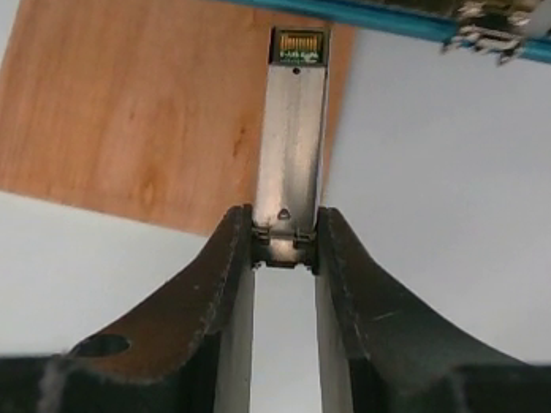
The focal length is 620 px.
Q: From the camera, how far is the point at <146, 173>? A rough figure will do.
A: Estimated at 16 inches.
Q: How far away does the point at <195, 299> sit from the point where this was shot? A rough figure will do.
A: Somewhere near 4 inches.
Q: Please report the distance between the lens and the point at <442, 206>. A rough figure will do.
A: It's about 16 inches away.
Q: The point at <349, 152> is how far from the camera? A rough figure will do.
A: 16 inches, roughly.
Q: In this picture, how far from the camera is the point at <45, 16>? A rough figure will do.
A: Roughly 16 inches from the viewpoint.
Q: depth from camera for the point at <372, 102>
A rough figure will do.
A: The camera is 16 inches from the point at <372, 102>.
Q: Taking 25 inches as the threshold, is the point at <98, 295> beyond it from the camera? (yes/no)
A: No
